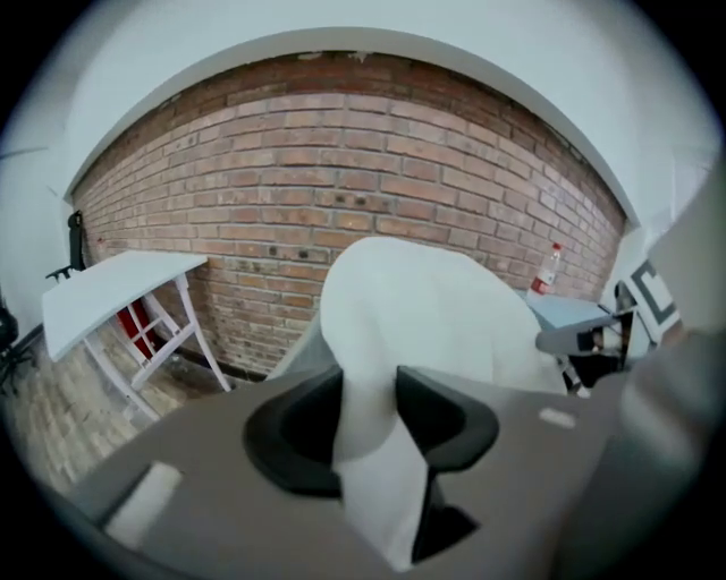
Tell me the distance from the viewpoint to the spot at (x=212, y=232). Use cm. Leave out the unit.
49.3

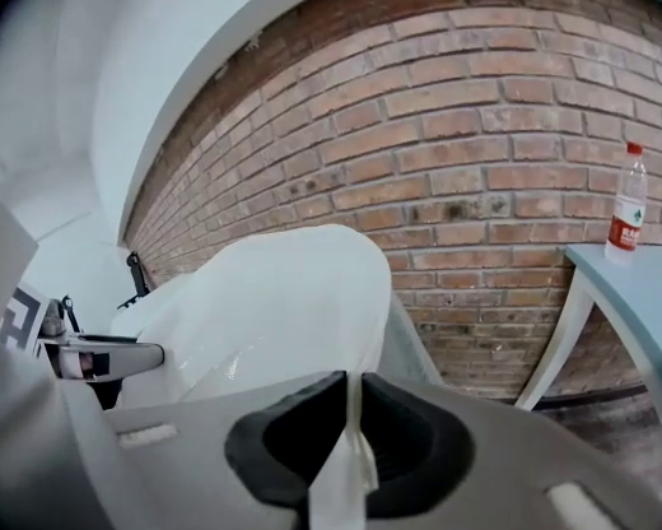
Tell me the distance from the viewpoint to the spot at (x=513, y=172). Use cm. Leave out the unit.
27.1

